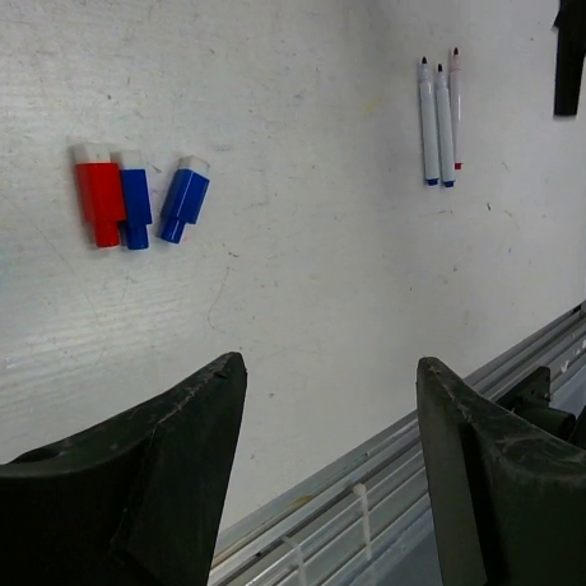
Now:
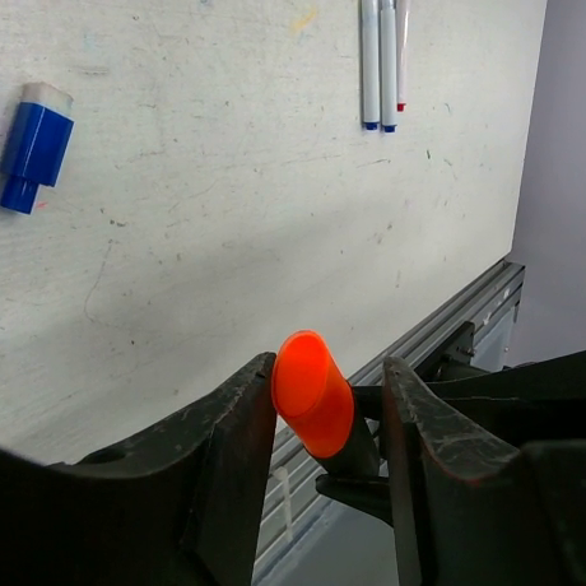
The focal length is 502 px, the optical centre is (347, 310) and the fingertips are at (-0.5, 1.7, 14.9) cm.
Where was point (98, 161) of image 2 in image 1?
[223, 209]
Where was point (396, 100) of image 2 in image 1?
[454, 160]
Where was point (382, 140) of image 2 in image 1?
[443, 194]
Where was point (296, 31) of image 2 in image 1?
[366, 112]
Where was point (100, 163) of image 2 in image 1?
[223, 211]
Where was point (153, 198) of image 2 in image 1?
[259, 236]
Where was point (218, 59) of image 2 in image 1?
[307, 135]
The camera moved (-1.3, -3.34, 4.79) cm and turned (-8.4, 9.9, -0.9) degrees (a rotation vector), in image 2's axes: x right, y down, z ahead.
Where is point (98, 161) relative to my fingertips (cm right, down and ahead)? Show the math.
In image 1: (223, 209)
Lens distortion: small
With the camera's turn undone = (223, 209) rotated by (8.4, -9.9, 0.9) degrees = (120, 117)
Parallax in y = 117 − 161 = -44 px
Pixels from centre = 117 − 310 = -193 px
Depth = (focal length × move down − pixels from centre × move ahead) / parallax = (502 × (-3.34) − (-193) × 4.79) / (-44) = (-1676.68 − (-924.47)) / (-44) = -752.21 / (-44) = 17.1 cm
Right of the camera = (x − centre x) × depth / focal length = (98 − 347) × 17.1 / 502 = -8.5 cm
Down from the camera = (y − centre y) × depth / focal length = (161 − 310) × 17.1 / 502 = -5.1 cm
From the fingertips = (right, down, depth) − fingertips = (-8.5, -5.1, 17.1) − (-0.5, 1.7, 14.9) = (-8.0, -6.8, 2.2) cm
Between the fingers? no
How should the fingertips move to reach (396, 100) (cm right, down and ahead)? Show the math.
In image 1: (454, 160)
Lens distortion: small
With the camera's turn undone = (454, 160) rotated by (8.4, -9.9, 0.9) degrees = (372, 81)
Parallax in x = 372 − 396 = -24 px
Pixels from centre = 372 − 347 = 25 px
Depth = (focal length × move right − pixels from centre × move ahead) / parallax = (502 × (-1.3) − 25 × 4.79) / (-24) = (-652.6 − 119.75) / (-24) = -772.35 / (-24) = 32.2 cm
Right of the camera = (x − centre x) × depth / focal length = (396 − 347) × 32.2 / 502 = 3.1 cm
Down from the camera = (y − centre y) × depth / focal length = (100 − 310) × 32.2 / 502 = -13.5 cm
From the fingertips = (right, down, depth) − fingertips = (3.1, -13.5, 32.2) − (-0.5, 1.7, 14.9) = (3.6, -15.2, 17.3) cm
Between the fingers? no
